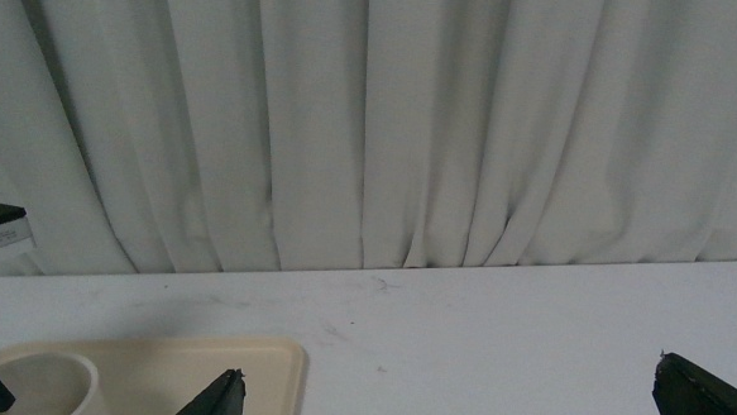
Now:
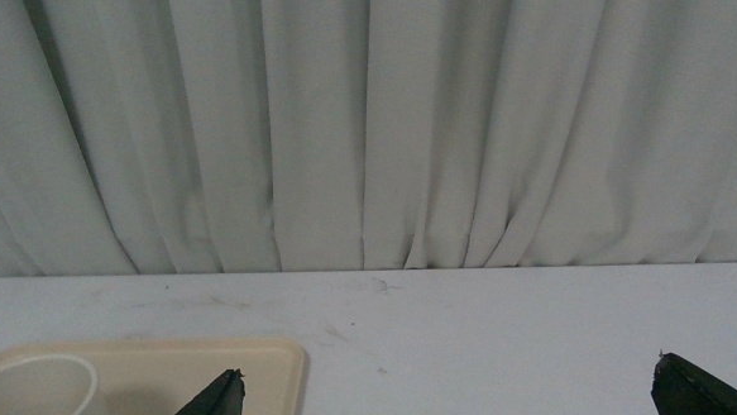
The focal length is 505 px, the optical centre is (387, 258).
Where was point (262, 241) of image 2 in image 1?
[261, 240]
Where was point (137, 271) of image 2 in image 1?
[135, 270]
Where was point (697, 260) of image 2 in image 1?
[697, 258]
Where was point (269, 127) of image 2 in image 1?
[268, 125]
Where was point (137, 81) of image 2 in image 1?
[135, 80]
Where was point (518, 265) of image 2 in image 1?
[518, 263]
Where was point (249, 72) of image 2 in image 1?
[248, 71]
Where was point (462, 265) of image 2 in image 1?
[461, 263]
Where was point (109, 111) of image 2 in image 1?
[107, 110]
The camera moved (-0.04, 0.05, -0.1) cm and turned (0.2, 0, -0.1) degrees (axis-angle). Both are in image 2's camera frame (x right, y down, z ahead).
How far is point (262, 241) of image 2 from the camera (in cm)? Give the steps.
Match in image 1: (261, 240)
Lens distortion: small
Without the rotation = (261, 240) rotated by (-0.2, 0, 0.1) degrees = (261, 242)
Disparity in x = 261 - 262 = -1 px, too small to triangulate
Depth ≈ 58.6 cm
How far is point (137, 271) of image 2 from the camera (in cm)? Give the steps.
Match in image 1: (135, 270)
Lens distortion: small
Without the rotation = (135, 270) rotated by (-0.2, 0, 0.1) degrees = (135, 271)
Disparity in x = 135 - 137 = -2 px, too small to triangulate
Depth ≈ 62.3 cm
